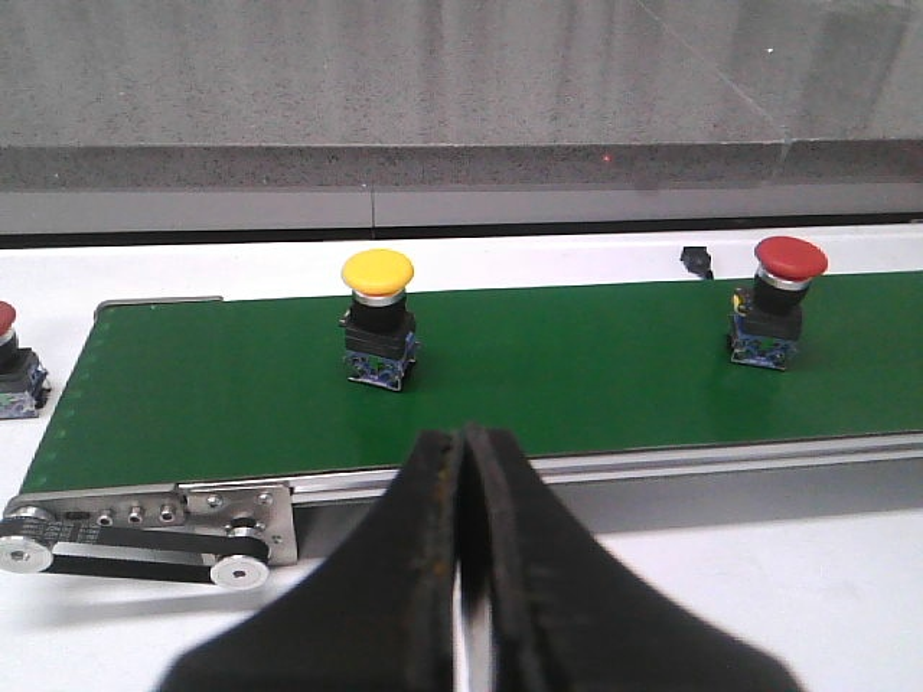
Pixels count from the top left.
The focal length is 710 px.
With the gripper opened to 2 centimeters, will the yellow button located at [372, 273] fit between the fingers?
no
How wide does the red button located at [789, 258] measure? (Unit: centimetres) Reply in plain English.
The real-world width of the red button located at [789, 258] is close to 3.6 centimeters.
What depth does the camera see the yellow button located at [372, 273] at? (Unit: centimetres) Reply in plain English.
From the viewpoint of this photo, the yellow button located at [372, 273] is 36.8 centimeters away.
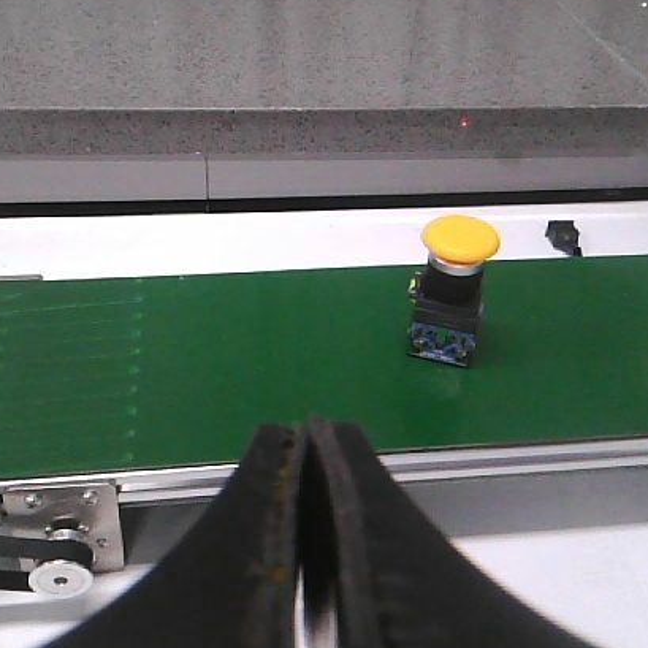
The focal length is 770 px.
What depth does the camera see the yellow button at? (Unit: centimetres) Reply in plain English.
From the viewpoint of this photo, the yellow button is 39.0 centimeters away.
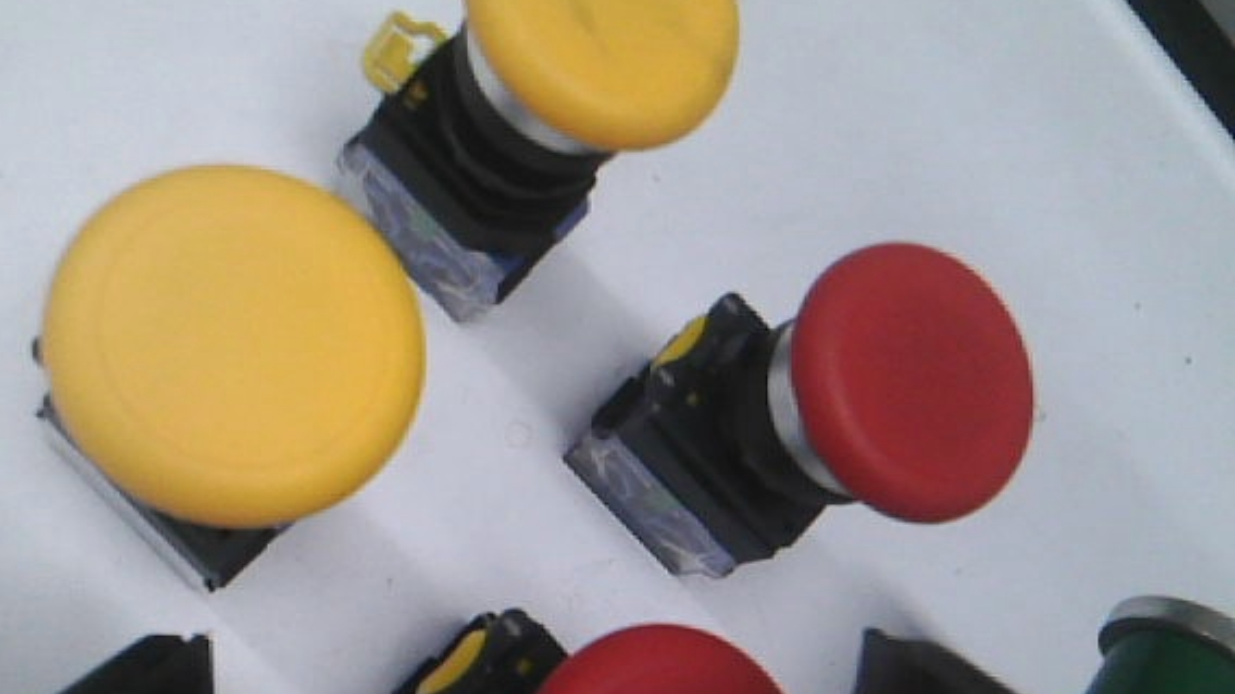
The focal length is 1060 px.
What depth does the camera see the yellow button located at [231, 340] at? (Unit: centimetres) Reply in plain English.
From the viewpoint of this photo, the yellow button located at [231, 340] is 10.9 centimeters away.
